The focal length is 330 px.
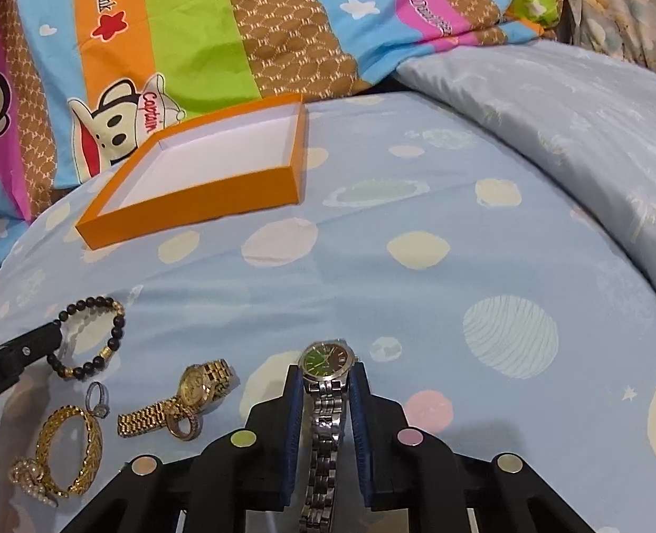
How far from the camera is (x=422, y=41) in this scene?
426 millimetres

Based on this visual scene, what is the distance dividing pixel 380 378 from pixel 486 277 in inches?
3.12

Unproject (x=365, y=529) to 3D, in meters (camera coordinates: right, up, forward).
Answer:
(0.014, -0.093, 0.089)

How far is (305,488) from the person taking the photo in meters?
0.10

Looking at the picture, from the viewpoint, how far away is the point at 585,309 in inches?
5.22

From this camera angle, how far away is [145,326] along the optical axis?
0.17 m

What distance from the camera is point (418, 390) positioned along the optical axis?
124 mm

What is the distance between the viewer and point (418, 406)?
0.12m

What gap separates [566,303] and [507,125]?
0.18m

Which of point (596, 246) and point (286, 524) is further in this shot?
point (596, 246)

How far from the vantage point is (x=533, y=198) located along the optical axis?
0.658 feet

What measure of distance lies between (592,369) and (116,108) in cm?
63.3

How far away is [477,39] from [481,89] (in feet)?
0.99

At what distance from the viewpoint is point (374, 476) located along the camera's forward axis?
0.207ft

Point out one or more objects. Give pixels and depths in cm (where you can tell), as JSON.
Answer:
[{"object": "silver ring", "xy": [97, 397]}, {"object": "gold watch", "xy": [190, 397], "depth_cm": 13.1}, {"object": "gold bangle", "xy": [72, 450]}, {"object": "silver watch", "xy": [325, 363], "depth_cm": 12.4}, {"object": "pale blue duvet", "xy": [615, 152]}]

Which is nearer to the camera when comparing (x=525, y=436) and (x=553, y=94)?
(x=525, y=436)

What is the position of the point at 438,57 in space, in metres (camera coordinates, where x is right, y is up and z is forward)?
(0.161, 0.314, 0.393)

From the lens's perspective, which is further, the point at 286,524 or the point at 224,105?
the point at 224,105
